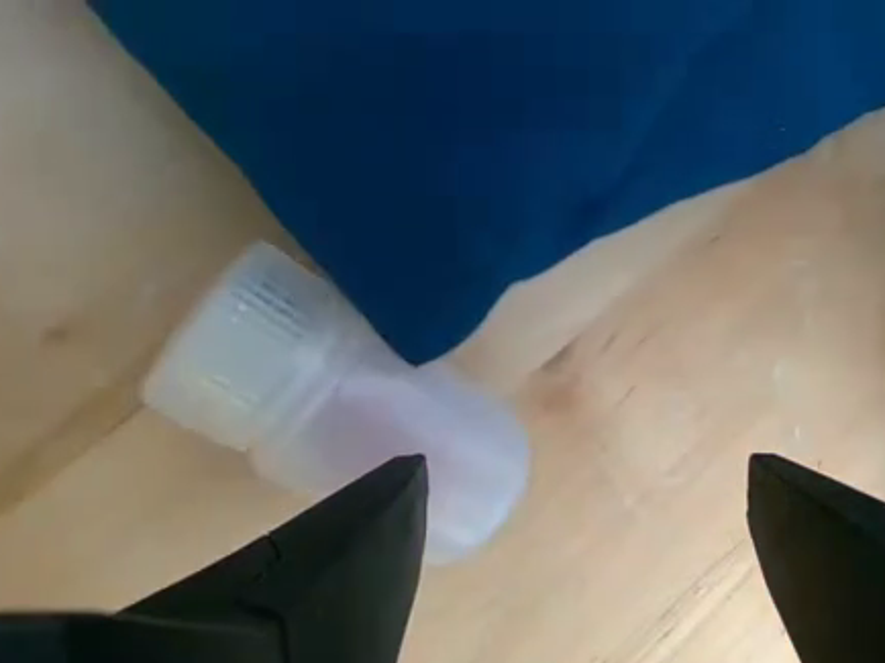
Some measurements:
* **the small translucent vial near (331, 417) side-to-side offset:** 2in left
